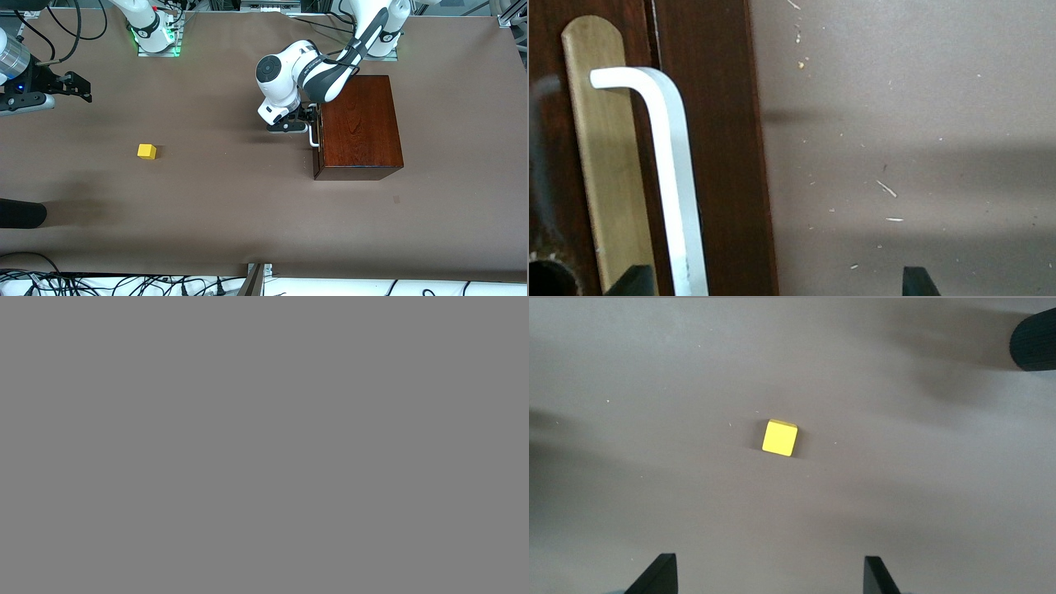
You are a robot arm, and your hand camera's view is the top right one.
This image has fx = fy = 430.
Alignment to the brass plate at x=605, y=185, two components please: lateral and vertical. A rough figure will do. left by 7 cm / up by 4 cm
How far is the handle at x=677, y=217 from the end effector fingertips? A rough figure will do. 5 cm
